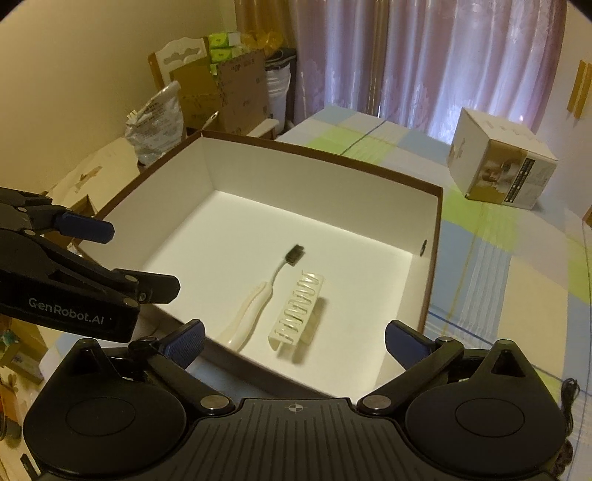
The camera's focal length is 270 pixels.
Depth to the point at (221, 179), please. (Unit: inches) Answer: approximately 16.8in
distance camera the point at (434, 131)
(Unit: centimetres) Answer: approximately 129.7cm
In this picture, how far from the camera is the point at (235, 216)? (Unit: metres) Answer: approximately 0.414m
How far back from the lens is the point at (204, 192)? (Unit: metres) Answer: approximately 0.434m
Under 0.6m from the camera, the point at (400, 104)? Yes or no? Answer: no
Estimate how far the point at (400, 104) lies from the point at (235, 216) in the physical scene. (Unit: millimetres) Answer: approximately 1337mm
